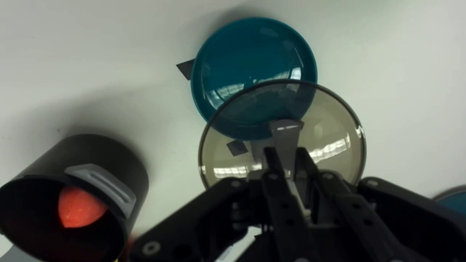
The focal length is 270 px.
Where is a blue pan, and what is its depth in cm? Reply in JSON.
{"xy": [251, 50], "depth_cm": 24.5}
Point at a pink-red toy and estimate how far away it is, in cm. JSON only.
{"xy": [80, 207], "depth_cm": 26.8}
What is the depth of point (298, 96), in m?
0.174
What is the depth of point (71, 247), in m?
0.270
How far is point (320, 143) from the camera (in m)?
0.181
